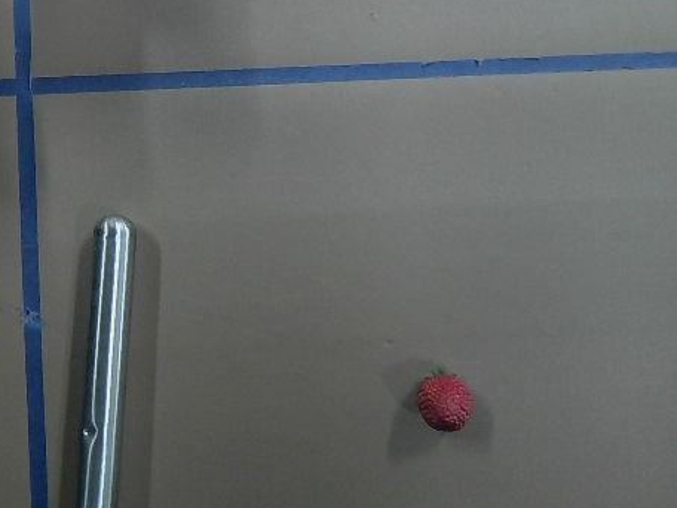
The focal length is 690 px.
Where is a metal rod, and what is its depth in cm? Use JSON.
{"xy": [106, 364], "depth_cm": 37.8}
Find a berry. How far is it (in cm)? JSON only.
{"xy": [446, 401], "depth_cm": 37.3}
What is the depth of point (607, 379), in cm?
39.9
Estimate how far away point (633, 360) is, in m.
0.400
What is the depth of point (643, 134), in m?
0.403
